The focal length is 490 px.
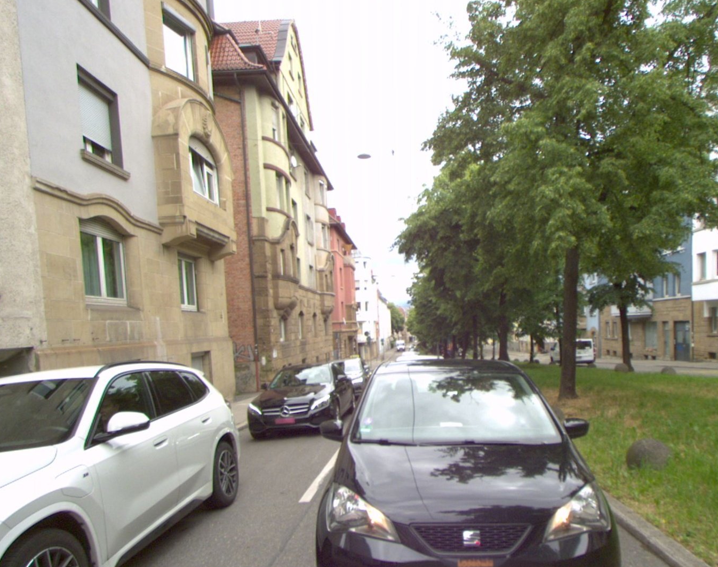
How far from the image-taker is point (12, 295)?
8714 mm

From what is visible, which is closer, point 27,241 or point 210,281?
point 27,241

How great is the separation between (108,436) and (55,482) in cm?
114

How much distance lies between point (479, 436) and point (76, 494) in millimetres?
2734

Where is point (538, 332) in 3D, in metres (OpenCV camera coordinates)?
(11.78, 3.16, 30.77)

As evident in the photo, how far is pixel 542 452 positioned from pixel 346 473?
4.12 ft

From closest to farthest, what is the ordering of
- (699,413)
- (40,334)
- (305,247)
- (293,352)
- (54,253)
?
(699,413)
(40,334)
(54,253)
(293,352)
(305,247)

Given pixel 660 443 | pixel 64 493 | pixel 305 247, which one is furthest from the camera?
pixel 305 247

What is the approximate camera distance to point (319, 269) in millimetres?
35450

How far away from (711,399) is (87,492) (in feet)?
38.0

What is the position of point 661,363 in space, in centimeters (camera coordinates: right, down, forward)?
(2118, 549, 3182)

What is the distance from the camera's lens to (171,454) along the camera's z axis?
4137 millimetres

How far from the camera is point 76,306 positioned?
33.6ft

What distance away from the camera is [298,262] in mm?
26429

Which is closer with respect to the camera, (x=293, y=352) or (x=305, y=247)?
(x=293, y=352)

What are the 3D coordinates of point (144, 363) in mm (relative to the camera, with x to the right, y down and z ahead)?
(-5184, 2000, 12213)

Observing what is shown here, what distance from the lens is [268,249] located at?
23339 millimetres

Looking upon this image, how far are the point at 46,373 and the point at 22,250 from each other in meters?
2.14

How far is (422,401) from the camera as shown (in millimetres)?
3413

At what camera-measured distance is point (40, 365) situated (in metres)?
8.96

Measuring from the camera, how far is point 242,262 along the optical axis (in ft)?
76.3

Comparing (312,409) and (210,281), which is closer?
(312,409)

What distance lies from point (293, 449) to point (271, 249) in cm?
1612
